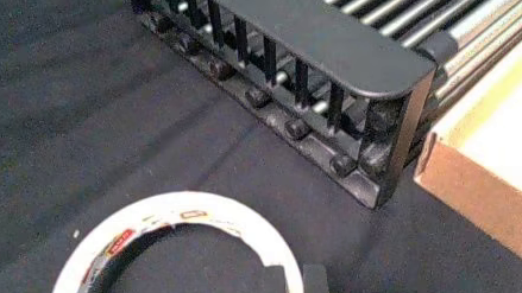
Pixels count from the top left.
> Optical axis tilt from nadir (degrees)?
About 39°.
